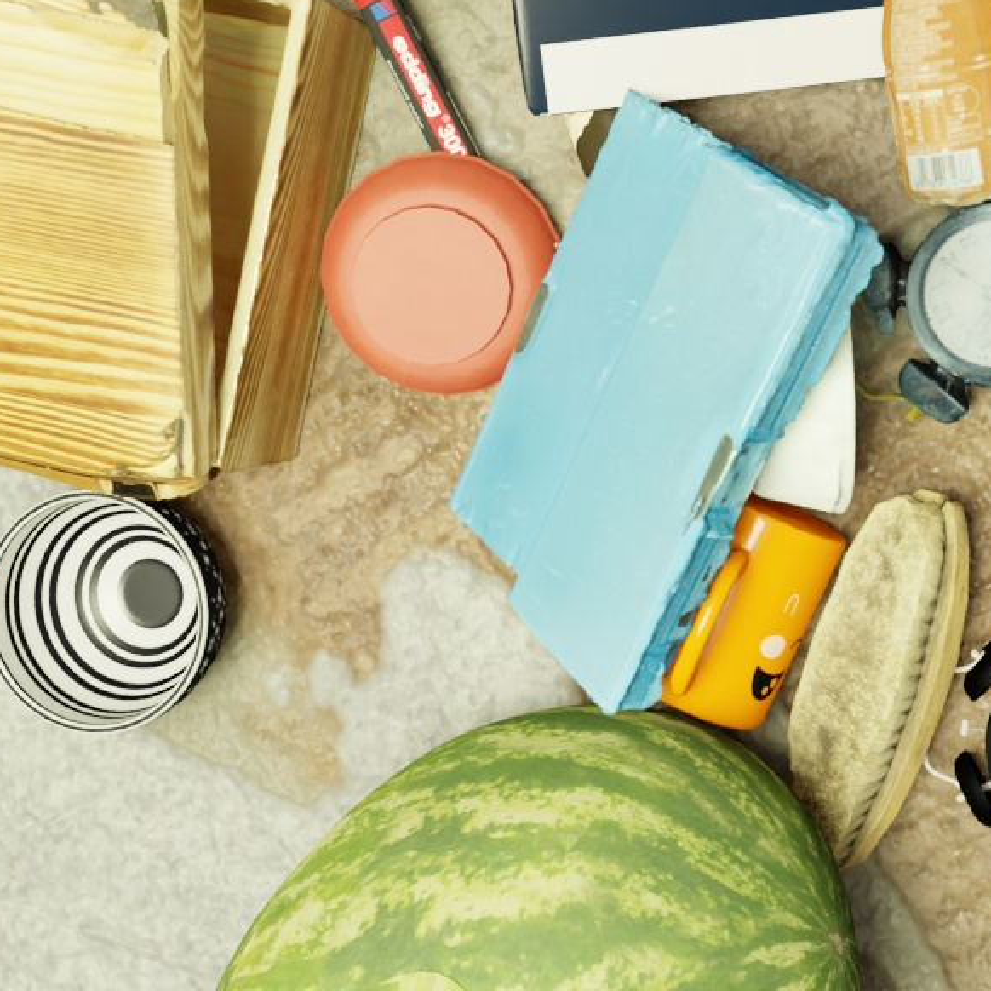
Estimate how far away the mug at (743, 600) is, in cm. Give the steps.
Edge pixels: (803, 510), (705, 722)
Actual span ≈ 10.6 cm
Span in pixels = √((803 - 705)² + (722 - 510)²) = 234 px
Focal length ≈ 1560 px
Distance from the camera = focal length · actual span / span in pixels = 1560 · 10.6 / 234 = 70.7 cm
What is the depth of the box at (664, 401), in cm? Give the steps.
Edge pixels: (763, 164), (526, 626)
Actual span ≈ 22.8 cm
Span in pixels = √((763 - 526)² + (626 - 164)²) = 519 px
Distance from the camera = focal length · actual span / span in pixels = 1560 · 22.8 / 519 = 68.5 cm
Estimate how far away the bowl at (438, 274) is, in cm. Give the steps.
Edge pixels: (438, 152), (438, 394)
Actual span ≈ 11.8 cm
Span in pixels = 394 - 152 = 242 px
Distance from the camera = focal length · actual span / span in pixels = 1560 · 11.8 / 242 = 76.1 cm
